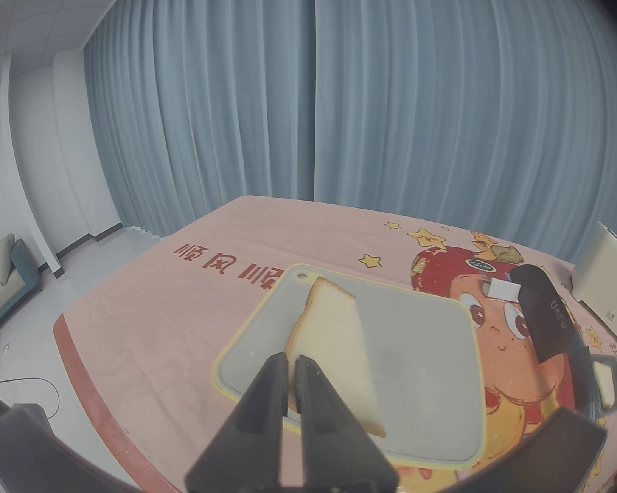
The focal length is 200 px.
- Out of the point at (336, 219) and the pale bread slice seen at (336, 337), which is closer in? Answer in a sentence.
- The nearer one is the pale bread slice seen at (336, 337).
- Out of the point at (260, 385) and the point at (376, 213), which is closer in? Answer in a sentence.
- The nearer one is the point at (260, 385).
- Out of the point at (442, 253) and the point at (181, 122), which is closer in? Answer in a sentence.
- The nearer one is the point at (442, 253).
- Out of the point at (385, 379) and the point at (224, 331), which is closer in? Answer in a sentence.
- The nearer one is the point at (385, 379).
- Straight-line distance, the pale bread slice seen at (336, 337) to the point at (260, 385)? Tell me briefly.
- About 5.2 centimeters.
- How far from the point at (181, 122) is the point at (376, 213)? Answer in a sentence.
- I get 145.9 centimeters.
